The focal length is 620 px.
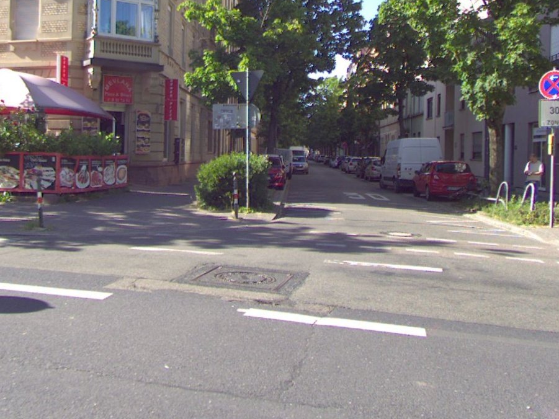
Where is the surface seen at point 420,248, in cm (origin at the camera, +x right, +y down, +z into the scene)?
(212, 56, 1004)

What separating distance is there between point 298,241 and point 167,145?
56.4ft

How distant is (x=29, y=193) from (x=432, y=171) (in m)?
14.7

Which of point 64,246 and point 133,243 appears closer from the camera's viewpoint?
point 64,246

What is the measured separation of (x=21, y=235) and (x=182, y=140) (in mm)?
16756

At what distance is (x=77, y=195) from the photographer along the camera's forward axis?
16412 millimetres

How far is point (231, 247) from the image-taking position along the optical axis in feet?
30.9

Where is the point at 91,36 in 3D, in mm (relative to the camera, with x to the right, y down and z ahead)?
(-6574, -5827, 20523)

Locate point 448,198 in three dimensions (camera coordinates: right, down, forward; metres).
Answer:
(6.15, -0.47, 24.02)

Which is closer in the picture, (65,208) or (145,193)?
(65,208)

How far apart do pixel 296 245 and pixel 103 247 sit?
3046 mm

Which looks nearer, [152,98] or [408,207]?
[408,207]

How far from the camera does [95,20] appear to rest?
20.5 meters

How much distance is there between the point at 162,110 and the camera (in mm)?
23542

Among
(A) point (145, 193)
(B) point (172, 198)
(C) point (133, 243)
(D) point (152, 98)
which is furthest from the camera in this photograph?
(D) point (152, 98)

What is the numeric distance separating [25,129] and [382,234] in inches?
379

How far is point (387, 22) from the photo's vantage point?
20858 mm

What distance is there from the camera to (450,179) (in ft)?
76.3

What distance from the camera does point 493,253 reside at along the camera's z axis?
32.6 ft

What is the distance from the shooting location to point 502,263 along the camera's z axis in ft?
29.4

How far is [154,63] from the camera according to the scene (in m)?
21.8

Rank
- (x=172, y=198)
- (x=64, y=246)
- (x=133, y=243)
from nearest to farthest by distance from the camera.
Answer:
(x=64, y=246) < (x=133, y=243) < (x=172, y=198)

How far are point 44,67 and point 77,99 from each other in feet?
10.3
